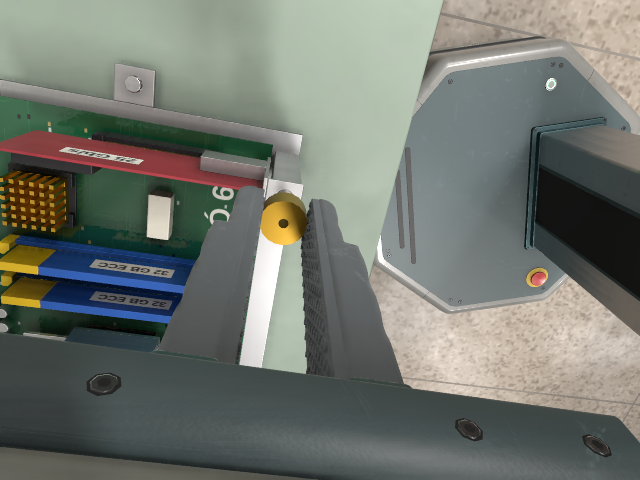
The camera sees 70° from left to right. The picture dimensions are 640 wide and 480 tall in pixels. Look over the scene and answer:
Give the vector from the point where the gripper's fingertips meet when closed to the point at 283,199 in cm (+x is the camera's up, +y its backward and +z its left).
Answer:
(0.7, 1.0, -0.1)

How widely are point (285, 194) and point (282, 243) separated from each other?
22 mm

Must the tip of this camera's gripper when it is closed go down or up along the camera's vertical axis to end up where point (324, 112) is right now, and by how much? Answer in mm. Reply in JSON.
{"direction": "up", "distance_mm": 72}

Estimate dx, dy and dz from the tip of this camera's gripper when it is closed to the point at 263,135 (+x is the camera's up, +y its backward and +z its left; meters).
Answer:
(0.057, -0.084, 0.020)

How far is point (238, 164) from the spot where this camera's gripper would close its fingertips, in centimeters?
6.1

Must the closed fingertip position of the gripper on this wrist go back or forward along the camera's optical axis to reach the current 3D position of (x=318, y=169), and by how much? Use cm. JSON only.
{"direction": "forward", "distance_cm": 9.8}

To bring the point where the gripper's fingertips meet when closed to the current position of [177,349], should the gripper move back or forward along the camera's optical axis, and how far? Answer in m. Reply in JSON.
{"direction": "back", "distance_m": 0.114}

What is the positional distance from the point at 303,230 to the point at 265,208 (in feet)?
0.064

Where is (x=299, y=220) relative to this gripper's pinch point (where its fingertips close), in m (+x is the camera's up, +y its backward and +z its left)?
(-0.002, 0.008, -0.008)

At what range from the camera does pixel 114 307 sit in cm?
29.0

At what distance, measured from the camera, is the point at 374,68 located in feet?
0.925

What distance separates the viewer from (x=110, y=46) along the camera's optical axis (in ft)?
0.878

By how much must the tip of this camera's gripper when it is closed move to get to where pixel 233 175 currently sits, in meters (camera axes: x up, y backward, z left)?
(0.026, -0.046, 0.032)

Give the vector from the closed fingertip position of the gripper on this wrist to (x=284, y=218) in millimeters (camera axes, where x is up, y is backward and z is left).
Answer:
(-1, 9, -1)

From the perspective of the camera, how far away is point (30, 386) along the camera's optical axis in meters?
0.064

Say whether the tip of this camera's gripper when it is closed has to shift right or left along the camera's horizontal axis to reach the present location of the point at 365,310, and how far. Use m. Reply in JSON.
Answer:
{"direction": "right", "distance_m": 0.029}

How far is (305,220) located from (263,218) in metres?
0.018

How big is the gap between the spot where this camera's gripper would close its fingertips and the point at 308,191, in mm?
107

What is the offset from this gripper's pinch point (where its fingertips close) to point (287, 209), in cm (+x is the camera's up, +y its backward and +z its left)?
(0.3, 1.1, -0.3)

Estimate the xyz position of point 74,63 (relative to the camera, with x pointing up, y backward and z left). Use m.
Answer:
(0.105, -0.270, 0.147)
